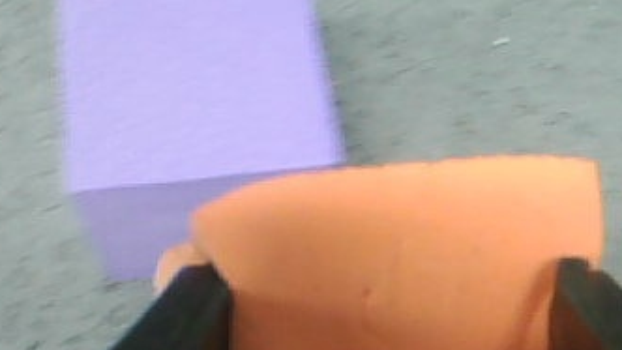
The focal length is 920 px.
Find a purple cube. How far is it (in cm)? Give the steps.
Pixel: (197, 90)
Edges: (66, 127), (335, 110)
Size in pixels = √((335 - 66)² + (127 - 110)²) = 270 px
Physical size ≈ 6.1 cm
Depth = focal length · physical size / size in pixels = 920 · 6.1 / 270 = 20.8 cm
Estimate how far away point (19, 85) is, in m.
0.28
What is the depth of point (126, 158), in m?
0.20
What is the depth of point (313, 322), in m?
0.12
